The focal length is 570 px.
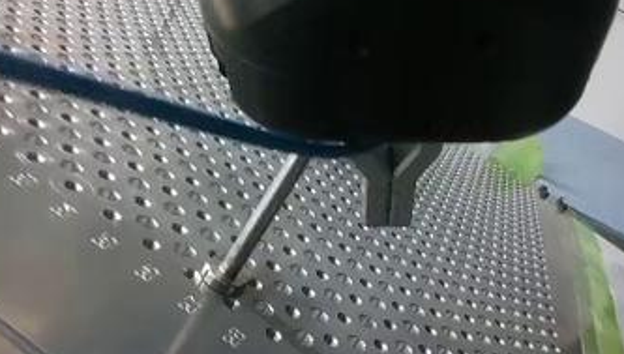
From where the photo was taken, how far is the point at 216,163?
1.040ft

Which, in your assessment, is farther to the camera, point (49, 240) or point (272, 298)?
point (272, 298)

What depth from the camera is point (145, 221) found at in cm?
24.1

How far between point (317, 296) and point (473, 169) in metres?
0.446

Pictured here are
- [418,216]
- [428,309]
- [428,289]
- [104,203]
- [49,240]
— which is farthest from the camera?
[418,216]

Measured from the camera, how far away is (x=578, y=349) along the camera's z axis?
1.188ft

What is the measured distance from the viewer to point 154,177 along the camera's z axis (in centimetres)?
27.2

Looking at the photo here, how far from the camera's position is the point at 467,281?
1.179ft

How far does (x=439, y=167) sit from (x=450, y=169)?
0.077 ft

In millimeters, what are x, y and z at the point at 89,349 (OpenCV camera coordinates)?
(-65, 51, 171)

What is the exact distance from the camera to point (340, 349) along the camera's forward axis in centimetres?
23.1

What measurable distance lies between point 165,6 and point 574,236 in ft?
1.643

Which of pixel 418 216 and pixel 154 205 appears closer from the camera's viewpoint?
pixel 154 205

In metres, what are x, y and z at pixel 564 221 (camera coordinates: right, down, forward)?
(0.308, 0.055, 0.677)

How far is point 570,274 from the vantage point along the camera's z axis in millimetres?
499

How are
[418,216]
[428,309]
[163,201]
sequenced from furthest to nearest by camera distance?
[418,216]
[428,309]
[163,201]

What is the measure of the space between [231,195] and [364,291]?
0.083m

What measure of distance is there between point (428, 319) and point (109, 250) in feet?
0.531

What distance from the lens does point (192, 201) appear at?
0.883ft

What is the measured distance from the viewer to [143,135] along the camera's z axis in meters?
0.301

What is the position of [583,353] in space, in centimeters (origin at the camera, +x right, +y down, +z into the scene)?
(17.7, 11.5, 36.1)

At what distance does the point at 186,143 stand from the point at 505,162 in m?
0.591

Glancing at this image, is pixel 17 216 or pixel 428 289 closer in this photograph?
pixel 17 216
